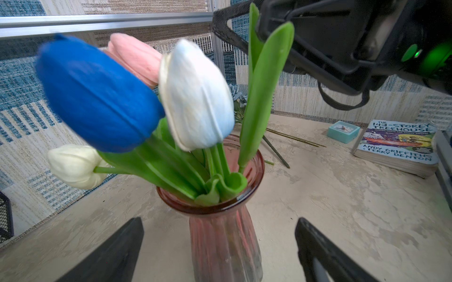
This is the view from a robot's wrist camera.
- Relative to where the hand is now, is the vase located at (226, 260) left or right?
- Right.
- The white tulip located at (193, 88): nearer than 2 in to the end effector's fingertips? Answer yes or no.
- No.
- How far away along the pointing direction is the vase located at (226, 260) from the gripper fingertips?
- 34 mm.
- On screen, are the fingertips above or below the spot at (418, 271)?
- Above.
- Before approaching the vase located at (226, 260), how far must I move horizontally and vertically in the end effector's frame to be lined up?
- 12 mm to the right and 99 mm down.
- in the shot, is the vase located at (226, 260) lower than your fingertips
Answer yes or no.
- Yes.
